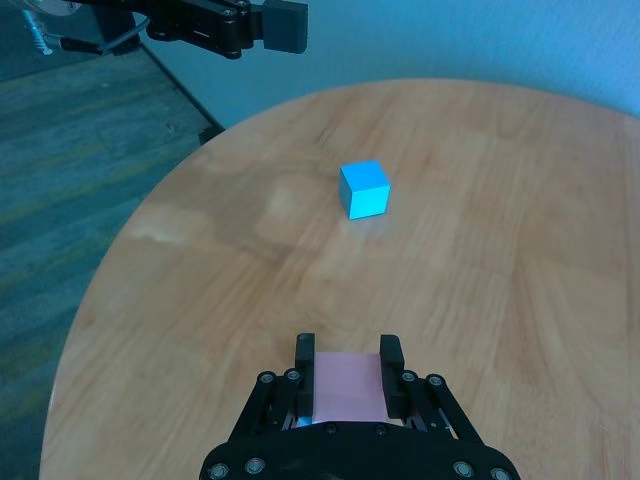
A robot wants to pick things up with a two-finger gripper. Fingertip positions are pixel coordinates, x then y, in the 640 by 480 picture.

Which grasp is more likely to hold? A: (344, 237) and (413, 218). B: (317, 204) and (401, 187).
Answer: B

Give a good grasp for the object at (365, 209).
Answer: [[329, 202], [392, 192]]

